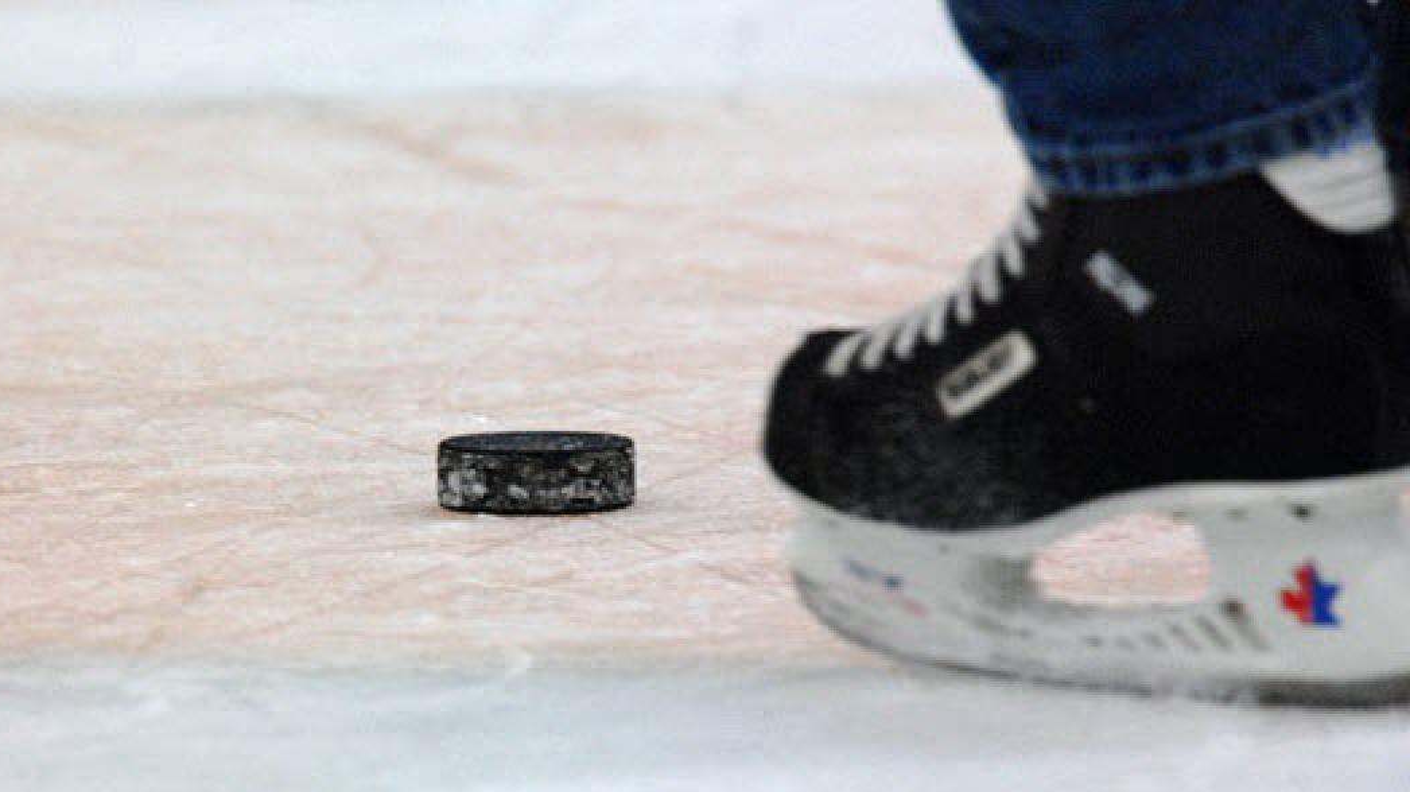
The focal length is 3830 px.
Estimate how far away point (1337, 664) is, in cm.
112.9
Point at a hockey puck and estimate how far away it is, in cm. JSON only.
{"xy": [536, 474], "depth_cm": 148.2}
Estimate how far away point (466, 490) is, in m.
1.495
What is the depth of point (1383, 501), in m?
1.127
